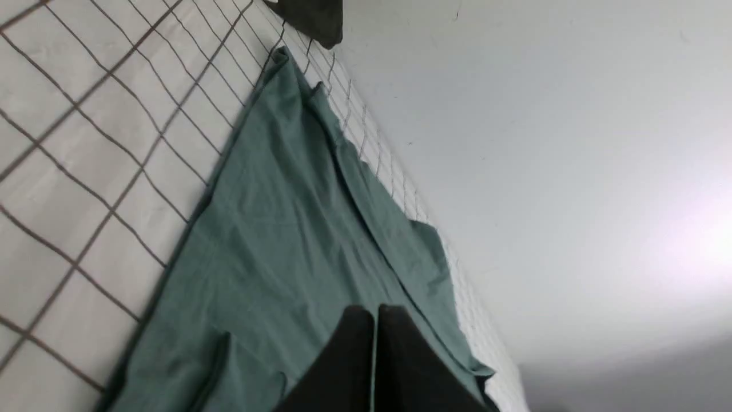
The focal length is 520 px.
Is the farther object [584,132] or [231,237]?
[584,132]

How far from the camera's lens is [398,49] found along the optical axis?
0.749 m

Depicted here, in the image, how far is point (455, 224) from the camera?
94.5 centimetres

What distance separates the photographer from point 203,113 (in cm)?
37.8

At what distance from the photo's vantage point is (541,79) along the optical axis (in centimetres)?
76.6

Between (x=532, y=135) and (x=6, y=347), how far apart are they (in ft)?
2.506

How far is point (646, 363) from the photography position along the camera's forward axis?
1.174m

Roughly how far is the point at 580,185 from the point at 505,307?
1.067 feet

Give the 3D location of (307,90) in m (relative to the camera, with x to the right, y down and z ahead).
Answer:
(-0.065, -0.130, 0.550)

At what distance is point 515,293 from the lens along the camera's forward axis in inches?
41.33

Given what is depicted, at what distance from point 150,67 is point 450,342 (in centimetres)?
54.1

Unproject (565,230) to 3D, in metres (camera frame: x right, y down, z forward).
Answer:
(0.356, 0.032, 0.940)

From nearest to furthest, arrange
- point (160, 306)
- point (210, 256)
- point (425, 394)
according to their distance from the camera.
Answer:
point (425, 394), point (160, 306), point (210, 256)

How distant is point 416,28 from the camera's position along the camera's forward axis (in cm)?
72.9

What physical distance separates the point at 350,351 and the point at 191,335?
0.220m

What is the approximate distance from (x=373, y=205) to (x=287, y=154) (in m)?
0.184

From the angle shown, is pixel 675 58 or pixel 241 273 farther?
pixel 675 58

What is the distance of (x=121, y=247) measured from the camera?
26.3 centimetres

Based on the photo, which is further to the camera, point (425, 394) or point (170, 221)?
point (170, 221)

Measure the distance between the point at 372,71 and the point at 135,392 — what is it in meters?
0.618

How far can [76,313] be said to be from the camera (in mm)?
228

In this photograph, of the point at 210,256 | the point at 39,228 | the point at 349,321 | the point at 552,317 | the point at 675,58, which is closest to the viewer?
the point at 349,321

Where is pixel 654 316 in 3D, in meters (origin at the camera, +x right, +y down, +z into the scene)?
(0.587, 0.213, 1.067)
